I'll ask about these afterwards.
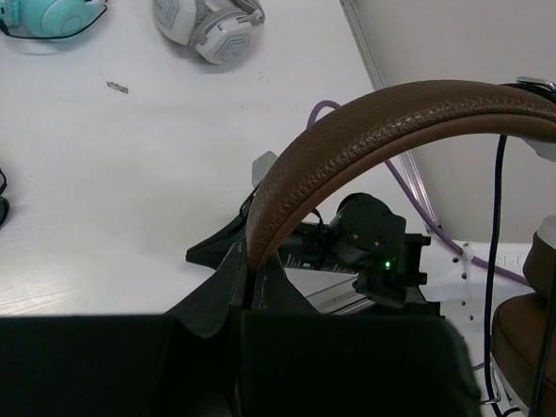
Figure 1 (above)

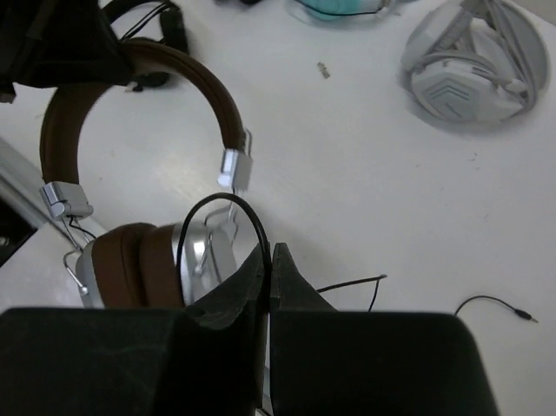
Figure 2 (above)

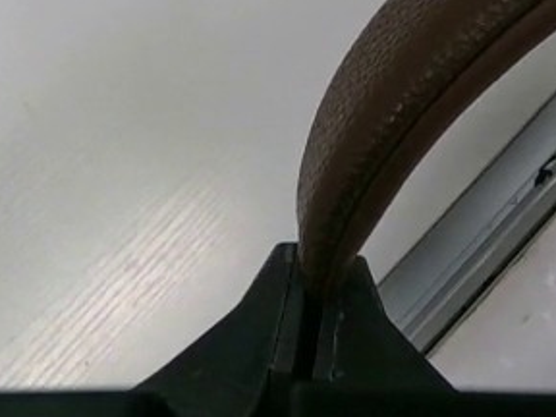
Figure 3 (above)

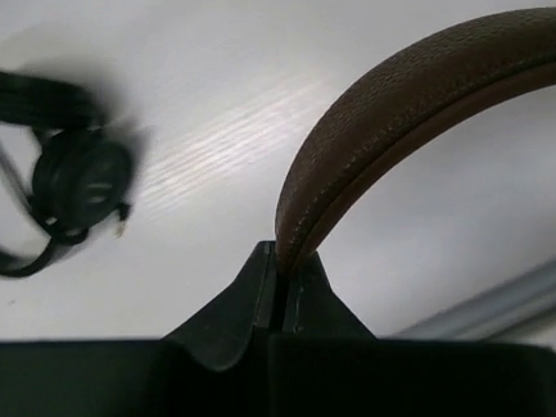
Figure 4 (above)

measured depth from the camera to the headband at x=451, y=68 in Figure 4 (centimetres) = 10
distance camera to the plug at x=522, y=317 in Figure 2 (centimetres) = 43
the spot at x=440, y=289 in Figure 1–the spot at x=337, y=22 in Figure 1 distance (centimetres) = 68
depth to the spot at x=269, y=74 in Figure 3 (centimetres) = 38
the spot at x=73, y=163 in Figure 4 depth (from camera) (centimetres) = 33
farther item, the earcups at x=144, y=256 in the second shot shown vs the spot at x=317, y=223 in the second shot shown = spot at x=317, y=223 in the second shot shown
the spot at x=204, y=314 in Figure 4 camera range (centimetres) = 9
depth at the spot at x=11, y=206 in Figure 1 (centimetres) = 44
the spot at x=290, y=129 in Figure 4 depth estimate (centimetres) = 36
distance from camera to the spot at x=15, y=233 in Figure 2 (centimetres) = 45
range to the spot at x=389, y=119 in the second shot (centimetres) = 50
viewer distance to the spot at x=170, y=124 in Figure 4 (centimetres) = 37
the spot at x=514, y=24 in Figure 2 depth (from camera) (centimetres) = 49
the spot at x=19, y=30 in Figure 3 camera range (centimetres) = 39
